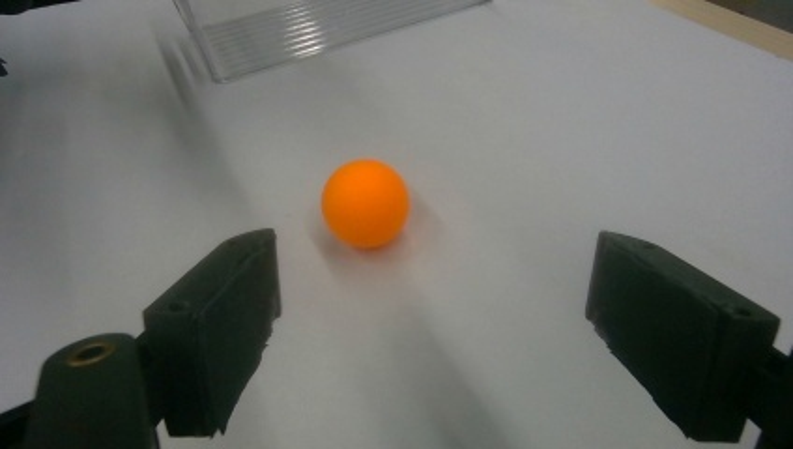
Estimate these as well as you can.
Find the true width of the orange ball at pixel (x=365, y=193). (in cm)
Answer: Somewhere near 3.8 cm.
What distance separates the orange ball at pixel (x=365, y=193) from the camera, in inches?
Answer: 6.8 in, roughly.
